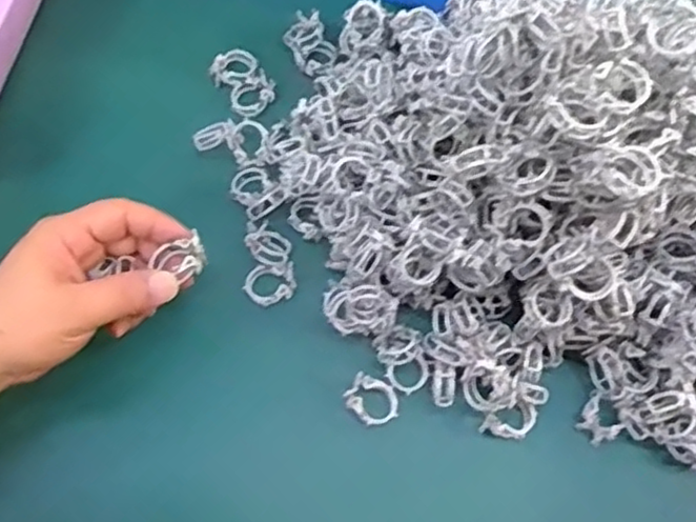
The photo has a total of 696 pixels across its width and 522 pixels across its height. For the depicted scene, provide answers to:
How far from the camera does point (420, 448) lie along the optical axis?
409 millimetres

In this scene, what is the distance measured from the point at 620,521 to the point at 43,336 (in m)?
0.334

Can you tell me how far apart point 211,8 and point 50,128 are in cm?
15.1

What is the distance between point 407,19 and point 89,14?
23.9 cm

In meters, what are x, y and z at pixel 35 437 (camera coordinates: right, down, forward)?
(-0.178, 0.100, 0.396)

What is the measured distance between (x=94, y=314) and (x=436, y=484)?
214 mm

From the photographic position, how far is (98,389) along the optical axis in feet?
1.357

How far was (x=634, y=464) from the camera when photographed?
16.20 inches

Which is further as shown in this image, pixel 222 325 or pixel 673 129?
pixel 222 325

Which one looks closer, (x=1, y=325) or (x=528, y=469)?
(x=1, y=325)

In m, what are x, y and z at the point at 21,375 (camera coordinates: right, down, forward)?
(-0.168, 0.059, 0.358)

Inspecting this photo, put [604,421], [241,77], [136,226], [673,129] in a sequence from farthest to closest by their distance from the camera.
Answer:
[241,77] > [604,421] > [136,226] > [673,129]

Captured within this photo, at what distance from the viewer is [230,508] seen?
397 millimetres

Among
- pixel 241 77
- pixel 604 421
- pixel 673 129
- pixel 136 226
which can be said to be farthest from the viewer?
pixel 241 77

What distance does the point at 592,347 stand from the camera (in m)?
0.408

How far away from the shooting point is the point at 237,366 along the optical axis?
0.424 metres

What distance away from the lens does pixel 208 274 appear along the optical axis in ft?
1.450

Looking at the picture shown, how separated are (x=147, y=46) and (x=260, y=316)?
229 mm

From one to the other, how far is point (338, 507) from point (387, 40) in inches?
12.02

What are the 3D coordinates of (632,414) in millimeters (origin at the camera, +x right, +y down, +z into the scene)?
(166, 89, 405)

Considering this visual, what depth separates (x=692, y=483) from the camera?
0.408 metres

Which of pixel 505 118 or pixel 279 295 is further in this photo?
pixel 279 295

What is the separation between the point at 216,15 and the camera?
527 millimetres
